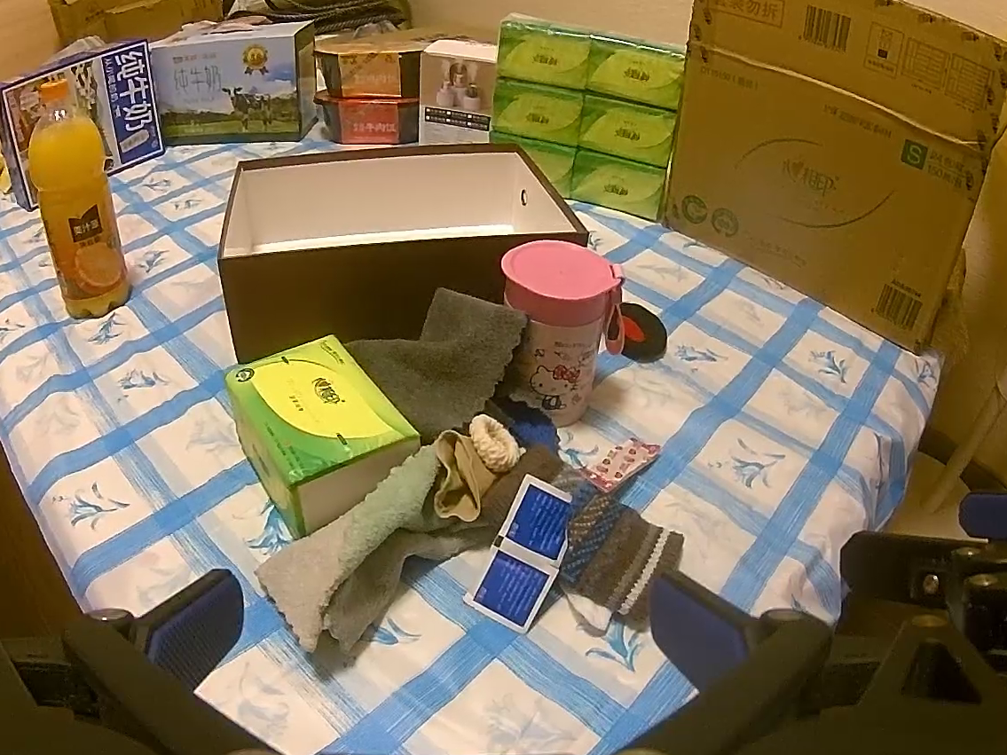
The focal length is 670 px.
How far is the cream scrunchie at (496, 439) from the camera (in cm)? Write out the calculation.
True size ~ 4.7 cm
Edges: (475, 416), (510, 468)
Size in the image = sqrt((510 - 475)**2 + (468 - 416)**2) = 63 px
Depth = focal length * true size / size in the image = 670 * 4.7 / 63 = 50.0 cm
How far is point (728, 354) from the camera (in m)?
0.658
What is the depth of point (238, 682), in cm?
39.0
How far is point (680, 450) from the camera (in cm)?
55.6
